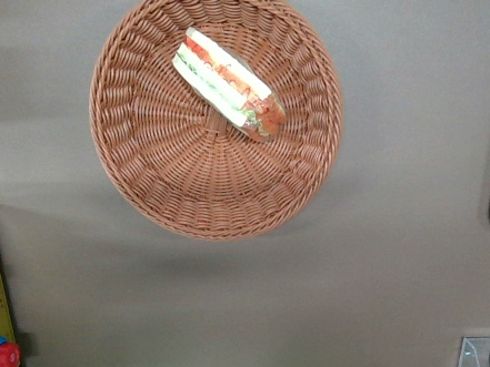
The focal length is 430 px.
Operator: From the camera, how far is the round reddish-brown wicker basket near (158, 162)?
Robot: Around 55.6 centimetres
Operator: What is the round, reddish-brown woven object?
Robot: A wicker basket.
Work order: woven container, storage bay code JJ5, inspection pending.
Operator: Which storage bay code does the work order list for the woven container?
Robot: The work order lists storage bay code JJ5.
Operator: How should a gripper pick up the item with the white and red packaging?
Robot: The gripper should grasp it gently across its narrower dimension so as not to crush it.
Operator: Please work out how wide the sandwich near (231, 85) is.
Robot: Around 5.1 centimetres
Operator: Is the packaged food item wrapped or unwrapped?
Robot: The packaged food item appears to be wrapped.
